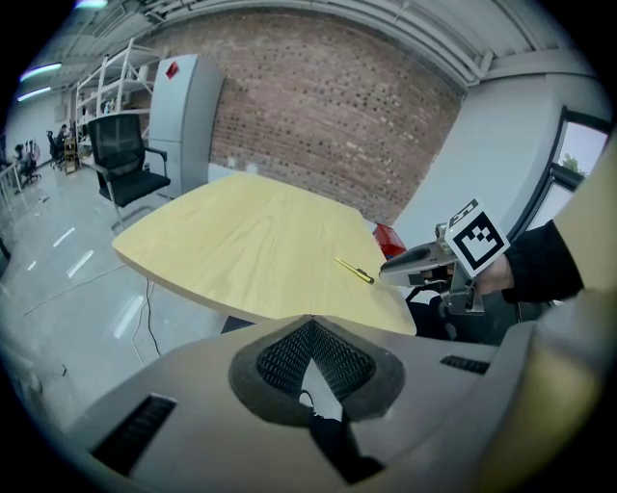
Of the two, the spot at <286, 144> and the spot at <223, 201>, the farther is the spot at <286, 144>.
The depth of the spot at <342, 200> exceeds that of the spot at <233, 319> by 1028 mm.
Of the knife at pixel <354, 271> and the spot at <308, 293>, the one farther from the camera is the knife at pixel <354, 271>.
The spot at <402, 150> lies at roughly 1304 mm from the camera.
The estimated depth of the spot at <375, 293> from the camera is 272 mm.
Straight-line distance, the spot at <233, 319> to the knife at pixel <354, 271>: 773 mm.
